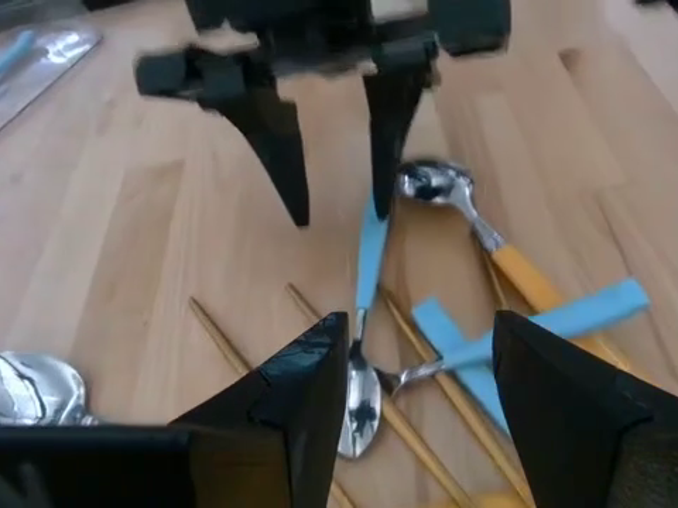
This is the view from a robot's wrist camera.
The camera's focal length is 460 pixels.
pixel <181, 209> camera range ... 31.8 cm.
closest between pixel <424, 394> and pixel <119, 122> ... Pixel <424, 394>.
camera range to pixel <464, 164> ... 28.0 cm.
sensor-to-pixel <338, 400> distance ... 9.0 cm.
estimated 3D distance, pixel <598, 202> to pixel <116, 397> ... 27.8 cm.
pixel <598, 202> camera depth ... 24.1 cm.
depth to pixel <116, 397> ... 24.6 cm.
